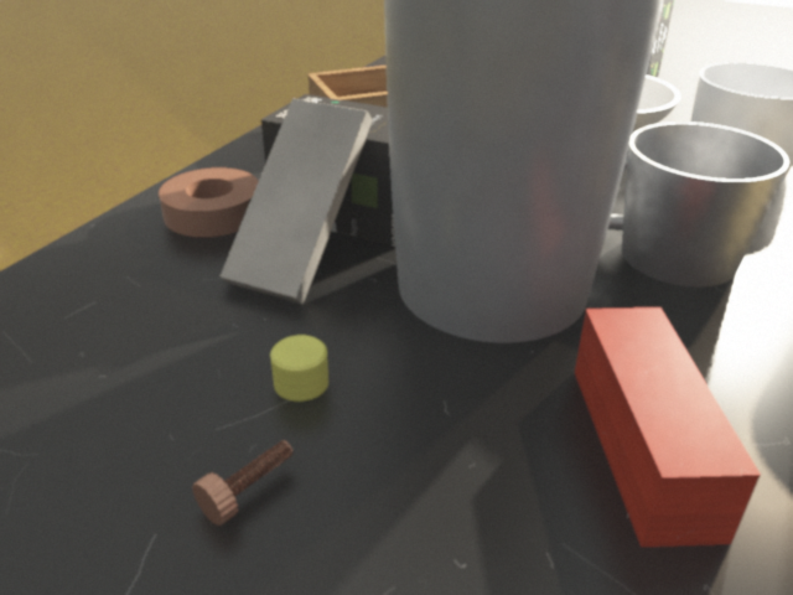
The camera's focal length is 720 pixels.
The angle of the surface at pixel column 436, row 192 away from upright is 3°.
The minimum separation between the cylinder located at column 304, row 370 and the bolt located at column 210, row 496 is 36 millimetres.
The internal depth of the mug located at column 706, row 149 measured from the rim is 68 millimetres.
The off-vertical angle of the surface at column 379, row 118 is 90°.
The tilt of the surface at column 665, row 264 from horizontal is 83°.
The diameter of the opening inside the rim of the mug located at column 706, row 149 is 83 millimetres.
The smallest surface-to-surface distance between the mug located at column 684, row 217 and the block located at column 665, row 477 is 85 millimetres.
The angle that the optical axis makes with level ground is 34°.
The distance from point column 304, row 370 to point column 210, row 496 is 77 millimetres.
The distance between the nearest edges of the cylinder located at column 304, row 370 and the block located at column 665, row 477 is 123 millimetres.
